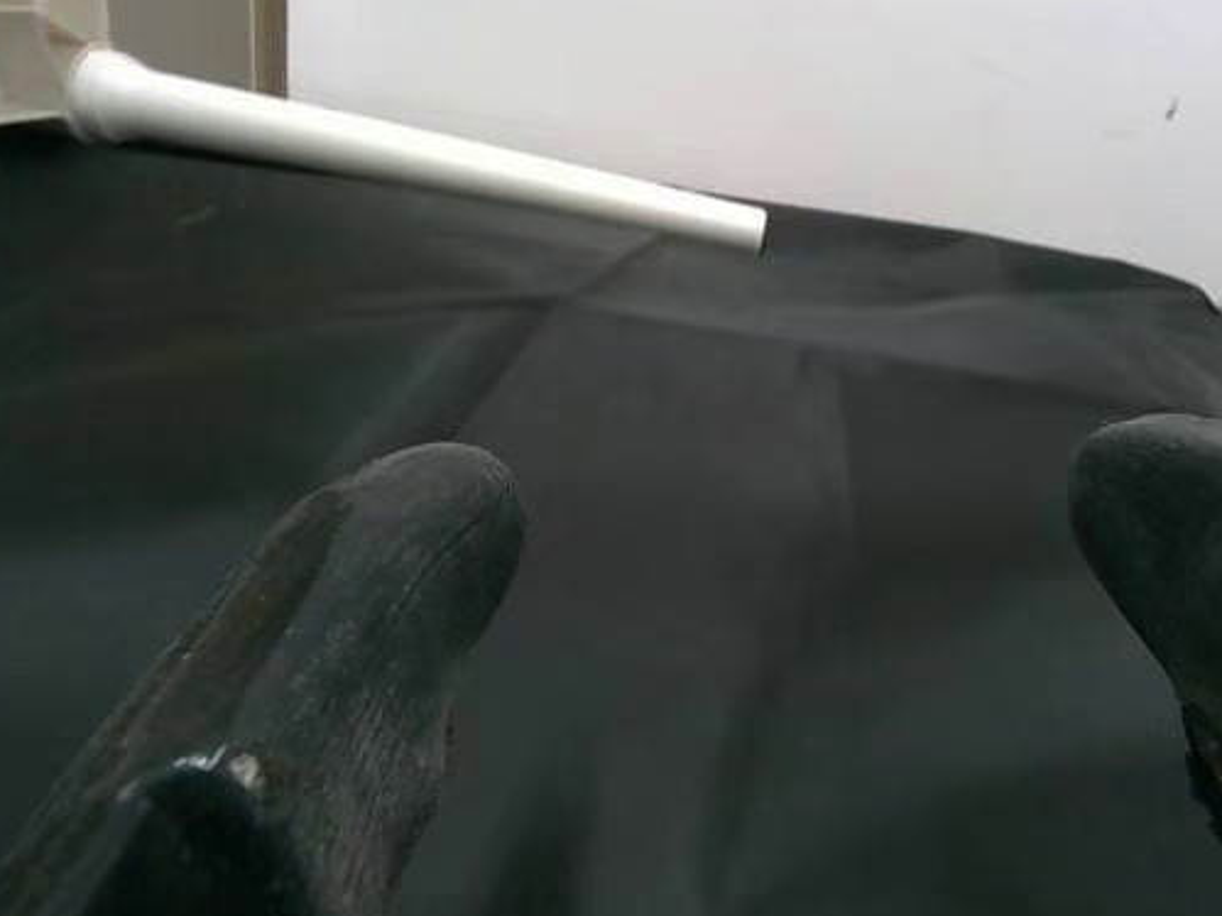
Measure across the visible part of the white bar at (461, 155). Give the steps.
Actual size: about 34.0 cm
Opposite edges: (70, 89), (729, 201)
Size in the image = sqrt((729 - 70)^2 + (201 - 89)^2) = 668 px
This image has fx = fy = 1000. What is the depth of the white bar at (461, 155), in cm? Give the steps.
Depth = focal length * actual size / size in the image = 1000 * 34.0 / 668 = 50.9 cm
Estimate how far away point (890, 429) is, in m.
0.30
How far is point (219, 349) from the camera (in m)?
0.29
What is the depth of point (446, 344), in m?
0.31
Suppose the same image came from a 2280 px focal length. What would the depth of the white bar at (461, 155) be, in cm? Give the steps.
Depth = focal length * actual size / size in the image = 2280 * 34.0 / 668 = 116.0 cm
